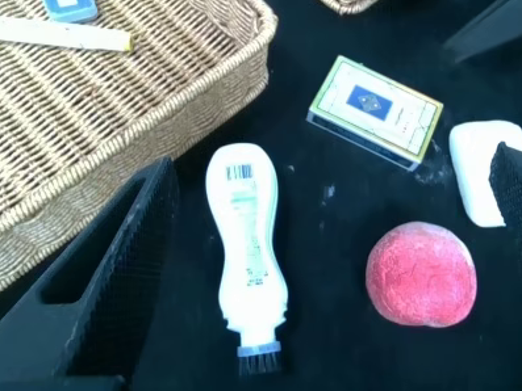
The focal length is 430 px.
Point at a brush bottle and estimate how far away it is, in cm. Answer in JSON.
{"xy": [245, 253], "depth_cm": 26.5}
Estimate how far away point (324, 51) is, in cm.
37.8
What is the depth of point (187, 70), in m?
0.34
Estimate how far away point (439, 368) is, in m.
0.29
